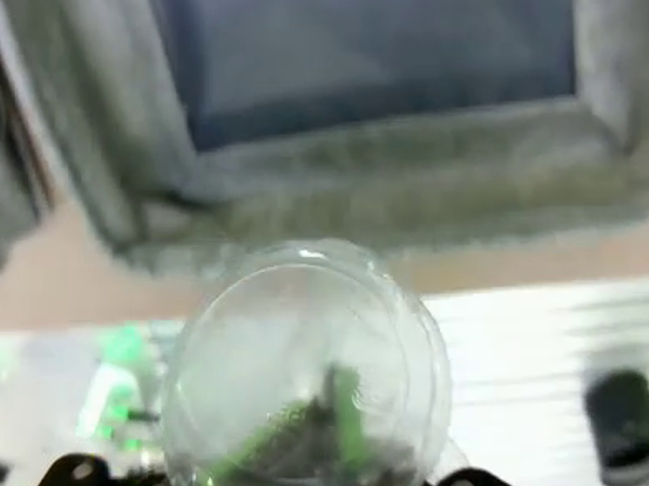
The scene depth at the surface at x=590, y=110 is 28.6cm.
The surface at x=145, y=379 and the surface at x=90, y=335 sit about 7.6cm from each other.
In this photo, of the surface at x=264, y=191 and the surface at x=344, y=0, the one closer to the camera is the surface at x=344, y=0.
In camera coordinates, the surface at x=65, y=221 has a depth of 36.4cm.
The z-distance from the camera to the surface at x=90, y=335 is 60.6cm.
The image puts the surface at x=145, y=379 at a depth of 62.7cm.
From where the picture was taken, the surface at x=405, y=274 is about 36.6cm away.
